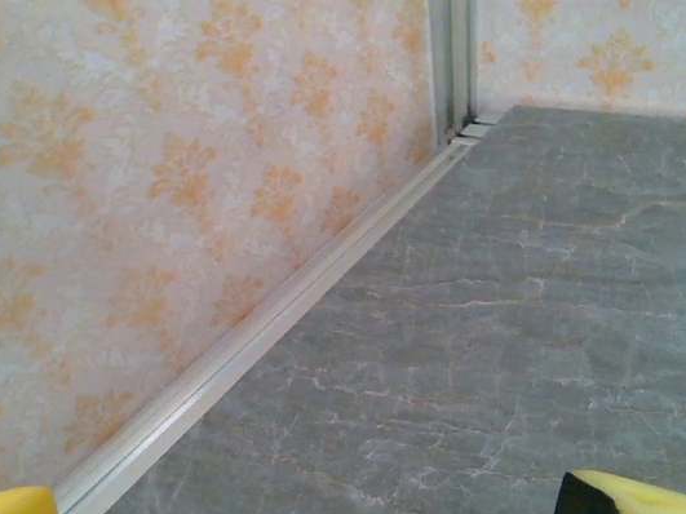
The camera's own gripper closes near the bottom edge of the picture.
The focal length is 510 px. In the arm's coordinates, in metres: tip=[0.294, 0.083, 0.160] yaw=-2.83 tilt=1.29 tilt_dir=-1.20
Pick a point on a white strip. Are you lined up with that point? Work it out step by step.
White strip: pixel (107, 474)
Spot straight below the gripper: below the picture
Offset right in the picture ≈ -0.151 m
Offset up in the picture ≈ 0.111 m
Picture right, in the arm's axes = (cos(yaw), sin(yaw)) = (cos(-2.83), sin(-2.83)) = (-0.952, -0.307)
Picture up, in the arm's axes = (-sin(yaw), cos(yaw)) = (0.307, -0.952)
Move = offset right * picture right + offset up * picture up = -0.151 * (-0.952, -0.307) + 0.111 * (0.307, -0.952) = (0.178, -0.059) m
Target = tip + move = (0.294, 0.083) + (0.178, -0.059) = (0.472, 0.024) m
Distance to move = sqrt(0.178^2 + (-0.059)^2) = 0.188 m
Lined up (within 0.02 m)? 0.188 >= 0.02, so no
